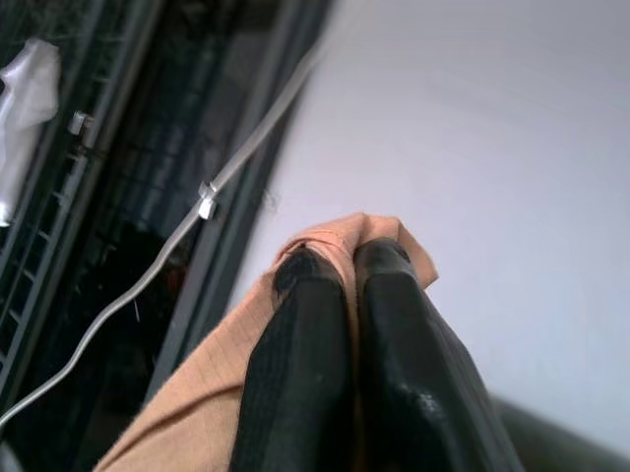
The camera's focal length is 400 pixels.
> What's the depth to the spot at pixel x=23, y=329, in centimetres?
about 121.3 cm
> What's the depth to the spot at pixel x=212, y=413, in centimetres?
about 7.5 cm
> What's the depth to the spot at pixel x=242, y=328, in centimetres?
about 8.7 cm
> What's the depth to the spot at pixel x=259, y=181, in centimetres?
about 73.9 cm
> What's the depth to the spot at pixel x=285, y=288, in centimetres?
about 7.8 cm
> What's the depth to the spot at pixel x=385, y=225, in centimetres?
about 10.6 cm
